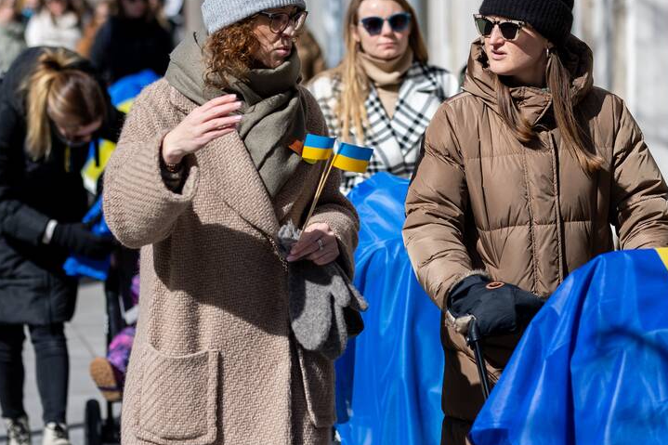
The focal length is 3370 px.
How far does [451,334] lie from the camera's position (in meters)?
8.06

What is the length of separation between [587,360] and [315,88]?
251 inches

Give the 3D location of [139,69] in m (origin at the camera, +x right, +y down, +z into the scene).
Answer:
(-1.36, -1.07, 23.54)

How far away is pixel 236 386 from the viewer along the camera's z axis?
7.69 metres

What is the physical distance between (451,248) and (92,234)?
4.85 metres

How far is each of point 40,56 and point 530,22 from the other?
16.6ft

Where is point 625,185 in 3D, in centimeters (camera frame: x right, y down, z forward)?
(68, -9, 788)

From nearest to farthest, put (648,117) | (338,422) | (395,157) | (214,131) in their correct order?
(214,131)
(338,422)
(395,157)
(648,117)

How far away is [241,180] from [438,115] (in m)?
0.59

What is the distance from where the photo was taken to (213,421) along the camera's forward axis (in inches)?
300

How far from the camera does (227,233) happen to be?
7.67 meters

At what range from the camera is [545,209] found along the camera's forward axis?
768 centimetres

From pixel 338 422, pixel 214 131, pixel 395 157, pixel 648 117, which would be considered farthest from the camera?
pixel 648 117

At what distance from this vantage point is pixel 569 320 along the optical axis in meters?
6.62

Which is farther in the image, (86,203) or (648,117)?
(648,117)

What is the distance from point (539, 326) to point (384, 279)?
3.51 metres

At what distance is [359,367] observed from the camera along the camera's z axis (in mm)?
10436

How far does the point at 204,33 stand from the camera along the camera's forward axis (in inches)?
310

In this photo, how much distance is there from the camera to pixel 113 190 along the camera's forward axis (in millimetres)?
7296

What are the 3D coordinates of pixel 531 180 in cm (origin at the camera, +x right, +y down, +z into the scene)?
(45, -10, 767)

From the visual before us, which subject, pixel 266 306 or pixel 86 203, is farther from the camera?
pixel 86 203

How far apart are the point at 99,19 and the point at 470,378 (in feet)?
85.4

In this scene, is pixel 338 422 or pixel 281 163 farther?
pixel 338 422
